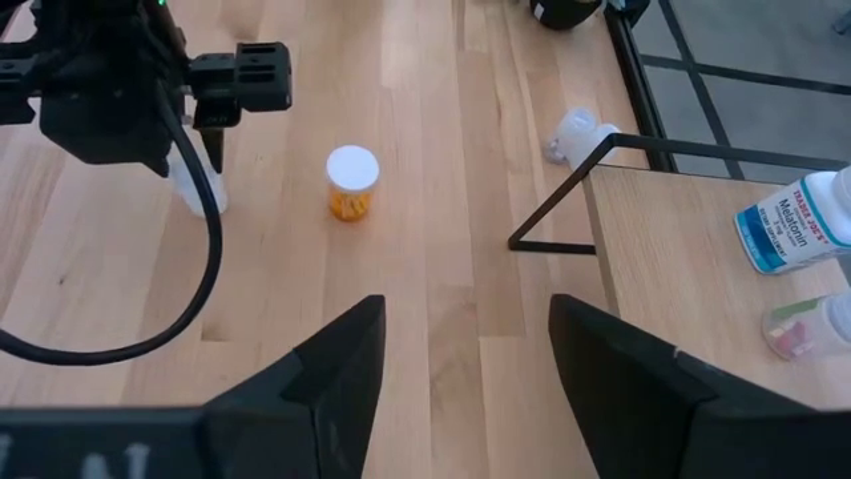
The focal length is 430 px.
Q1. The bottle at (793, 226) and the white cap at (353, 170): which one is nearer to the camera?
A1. the bottle

